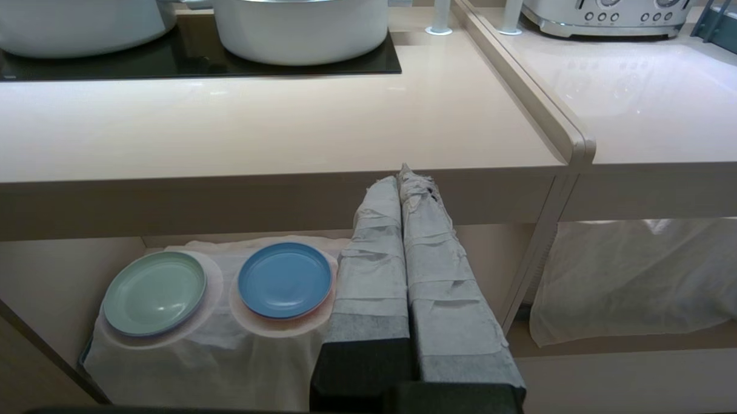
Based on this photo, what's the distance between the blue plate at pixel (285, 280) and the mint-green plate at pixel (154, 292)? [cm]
27.1
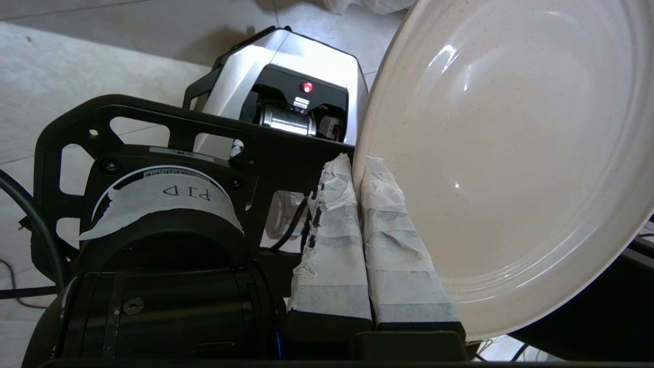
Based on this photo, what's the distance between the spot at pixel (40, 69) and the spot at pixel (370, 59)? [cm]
99.6
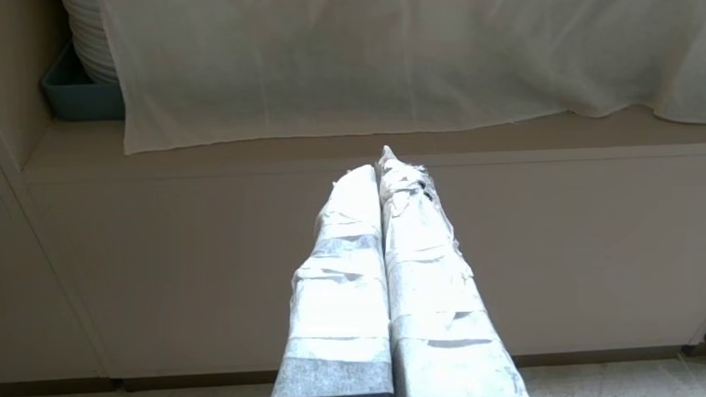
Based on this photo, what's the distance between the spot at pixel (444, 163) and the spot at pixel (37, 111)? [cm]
41.4
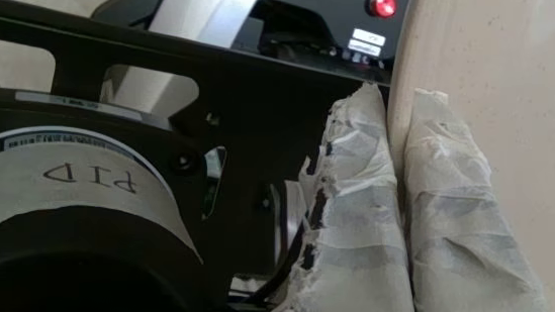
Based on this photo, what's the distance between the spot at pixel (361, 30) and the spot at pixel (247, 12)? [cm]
13.8
